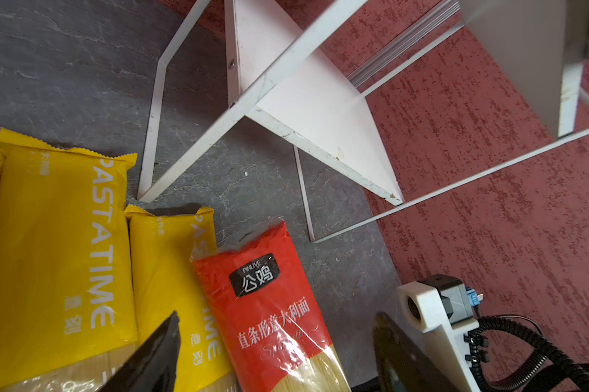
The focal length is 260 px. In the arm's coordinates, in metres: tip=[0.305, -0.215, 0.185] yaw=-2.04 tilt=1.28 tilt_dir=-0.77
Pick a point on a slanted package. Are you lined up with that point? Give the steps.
Slanted package: at (59, 327)
Where the gripper would land if lowered vertically: (111, 366)
Offset right in the picture ≈ -0.046 m
Offset up in the picture ≈ 0.015 m
Picture right, in the arm's axes = (cos(yaw), sin(yaw)) = (cos(-2.04), sin(-2.04)) = (-0.452, -0.892)
Picture up, in the arm's axes = (-sin(yaw), cos(yaw)) = (0.892, -0.452)
Move = offset right · picture right + offset up · picture up = -0.046 · (-0.452, -0.892) + 0.015 · (0.892, -0.452) = (0.034, 0.034) m
Target = tip + move = (0.305, -0.215) + (0.034, 0.034) = (0.339, -0.181) m
Length of the move = √(0.034² + 0.034²) = 0.048 m
Lined up (within 0.02 m)? 0.048 ≥ 0.02, so no
